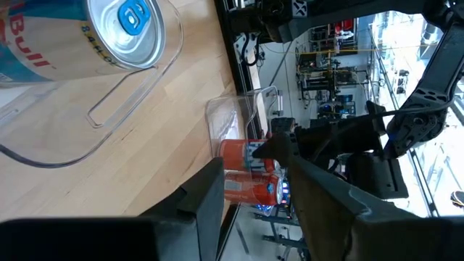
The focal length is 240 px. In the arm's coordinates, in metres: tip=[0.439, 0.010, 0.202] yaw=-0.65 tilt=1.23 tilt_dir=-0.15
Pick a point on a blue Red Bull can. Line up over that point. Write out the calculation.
Blue Red Bull can: at (71, 39)
Where the gripper would land: left of the picture
Gap right in the picture: about -0.031 m (measured parallel to the ground, though from here the point appears right of the landing spot)
Gap up in the picture: about 0.066 m
Picture right, in the arm's axes = (cos(yaw), sin(yaw)) = (cos(-0.65), sin(-0.65)) = (0.796, -0.605)
Picture up, in the arm's axes = (-sin(yaw), cos(yaw)) = (0.605, 0.796)
Move = gap right * picture right + gap up * picture up = -0.031 * (0.796, -0.605) + 0.066 * (0.605, 0.796) = (0.015, 0.071) m
New position = tip + move = (0.439, 0.010) + (0.015, 0.071) = (0.454, 0.081) m
Distance to move = sqrt(0.015^2 + 0.071^2) = 0.073 m
Lined up before moving (within 0.02 m)? 0.073 >= 0.02, so no
